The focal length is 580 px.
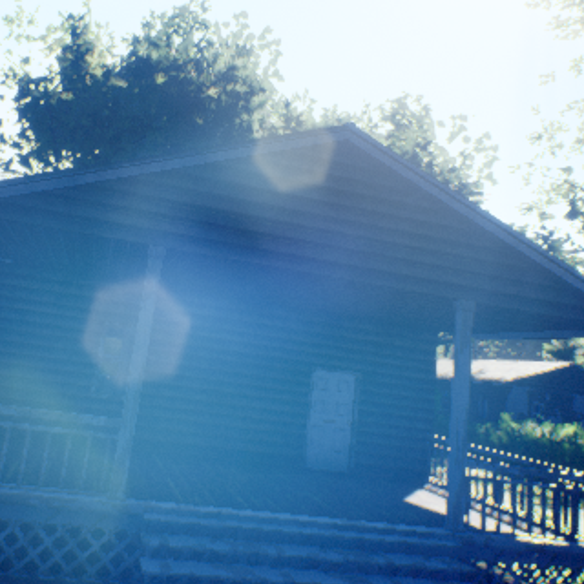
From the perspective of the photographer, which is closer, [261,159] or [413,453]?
[261,159]

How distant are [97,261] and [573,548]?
350 inches

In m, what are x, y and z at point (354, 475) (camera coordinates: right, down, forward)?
(1.32, 4.04, 13.94)

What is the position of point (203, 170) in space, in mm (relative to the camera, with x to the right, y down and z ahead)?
(-1354, -1848, 8552)

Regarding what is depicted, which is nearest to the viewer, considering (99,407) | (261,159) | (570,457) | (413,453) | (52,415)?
(52,415)

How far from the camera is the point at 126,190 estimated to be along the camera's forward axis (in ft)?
26.7

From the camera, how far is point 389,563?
8234 mm

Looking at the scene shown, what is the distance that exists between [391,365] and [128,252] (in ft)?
26.1

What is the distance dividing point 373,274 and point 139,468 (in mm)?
5434

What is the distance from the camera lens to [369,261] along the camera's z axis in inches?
366

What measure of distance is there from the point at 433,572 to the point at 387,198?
658cm

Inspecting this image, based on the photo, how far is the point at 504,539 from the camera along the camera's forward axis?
31.0ft

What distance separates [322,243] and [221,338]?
520cm

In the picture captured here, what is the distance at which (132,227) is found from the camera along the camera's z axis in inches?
320

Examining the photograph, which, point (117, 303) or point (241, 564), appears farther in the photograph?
point (117, 303)

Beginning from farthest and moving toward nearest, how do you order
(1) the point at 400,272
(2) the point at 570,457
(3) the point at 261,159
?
1. (2) the point at 570,457
2. (1) the point at 400,272
3. (3) the point at 261,159

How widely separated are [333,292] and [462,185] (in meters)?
37.3

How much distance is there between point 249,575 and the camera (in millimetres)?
7383

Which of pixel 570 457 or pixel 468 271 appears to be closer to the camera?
pixel 468 271

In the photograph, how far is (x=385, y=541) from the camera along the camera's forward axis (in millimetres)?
8567

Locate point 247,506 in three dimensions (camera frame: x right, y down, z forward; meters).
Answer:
(-0.72, 3.14, 9.08)

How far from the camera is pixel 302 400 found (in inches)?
550

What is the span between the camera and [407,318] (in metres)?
13.1
